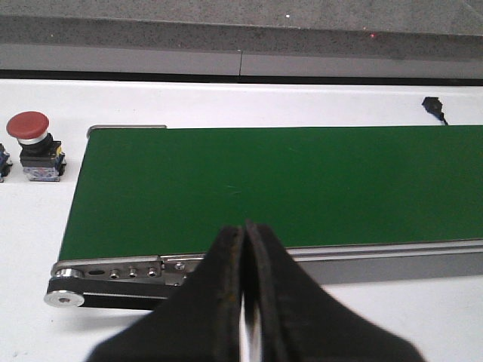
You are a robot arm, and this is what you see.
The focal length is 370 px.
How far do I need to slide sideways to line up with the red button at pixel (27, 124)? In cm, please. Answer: 21.0 left
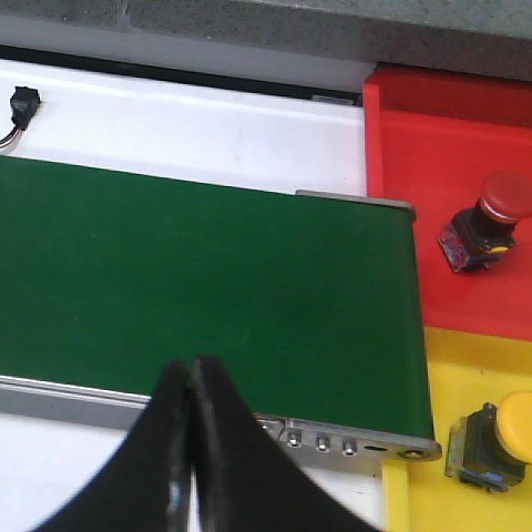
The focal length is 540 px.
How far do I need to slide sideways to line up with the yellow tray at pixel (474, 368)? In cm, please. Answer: 18.6 right
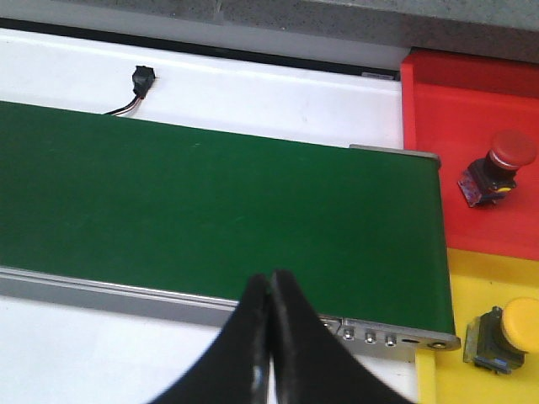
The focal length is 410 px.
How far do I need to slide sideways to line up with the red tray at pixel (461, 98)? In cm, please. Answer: 22.4 right
